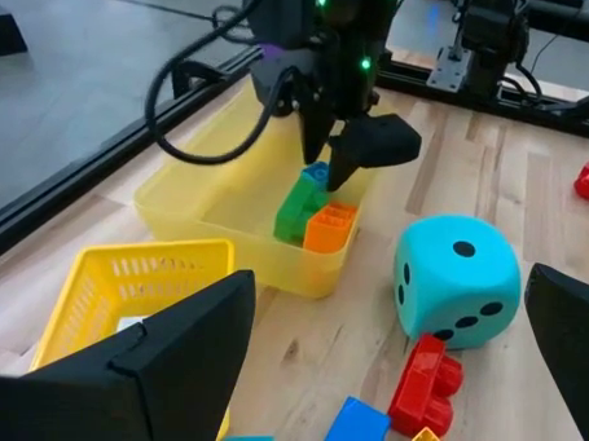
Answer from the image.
Q: Between the blue brick at (363, 423) and the teal die at (457, 285), which would min() with key set to pixel x return, the blue brick at (363, 423) or the teal die at (457, 285)? Format: JSON
A: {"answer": "the blue brick"}
Q: Hooking the teal die at (457, 285) and towing it rightward across the picture would take it which way, toward the centre or away from the centre? Format: JSON
A: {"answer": "away from the centre"}
